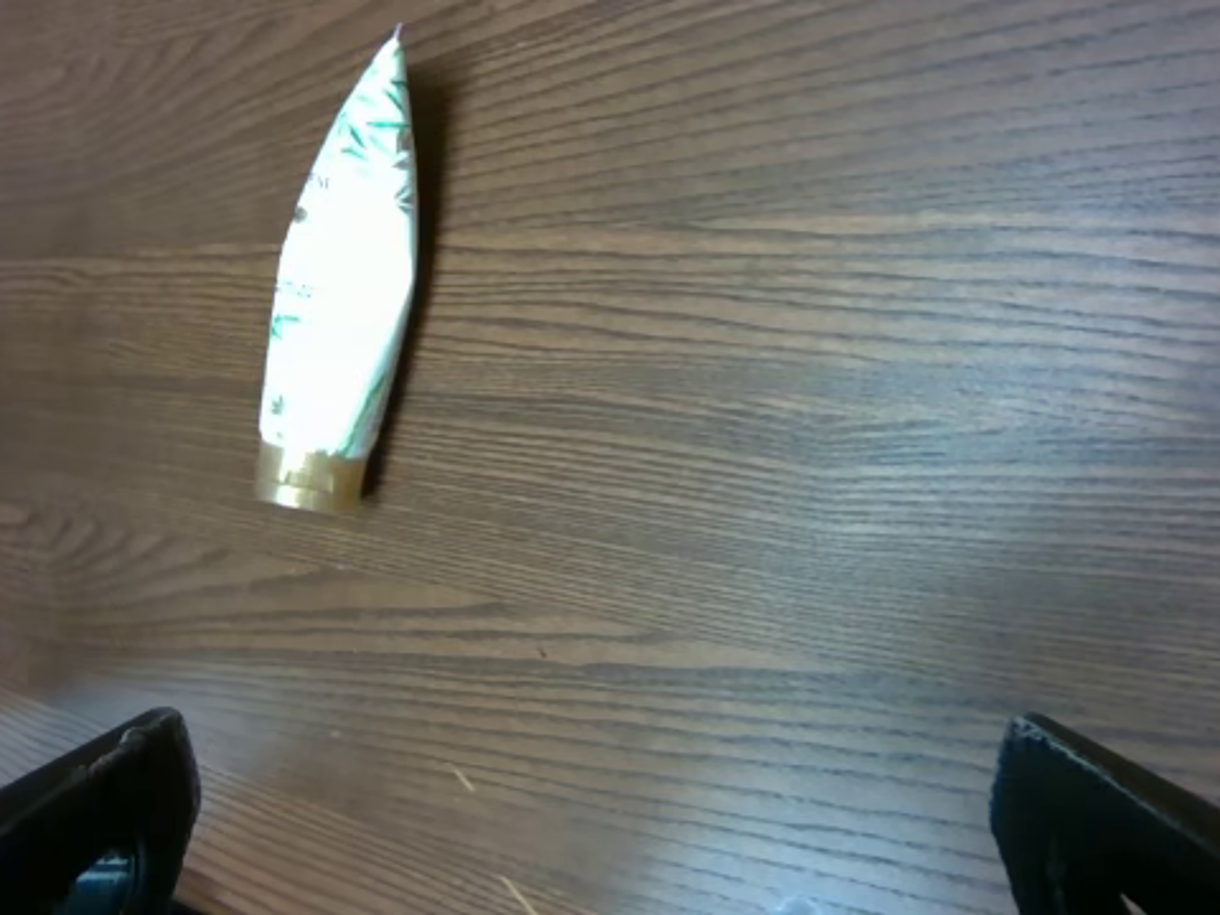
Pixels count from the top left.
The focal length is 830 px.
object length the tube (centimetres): 20.2
